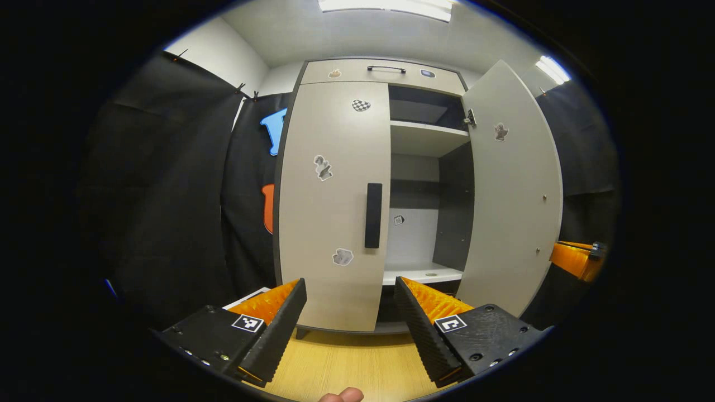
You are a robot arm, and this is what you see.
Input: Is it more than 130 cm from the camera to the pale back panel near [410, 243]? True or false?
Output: false
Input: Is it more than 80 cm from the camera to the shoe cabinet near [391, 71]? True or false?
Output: false
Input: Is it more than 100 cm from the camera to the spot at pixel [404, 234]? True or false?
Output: false
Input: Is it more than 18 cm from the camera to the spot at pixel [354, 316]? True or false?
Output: true
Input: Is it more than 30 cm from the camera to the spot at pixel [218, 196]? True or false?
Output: true
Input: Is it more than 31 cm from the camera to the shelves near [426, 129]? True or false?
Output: true
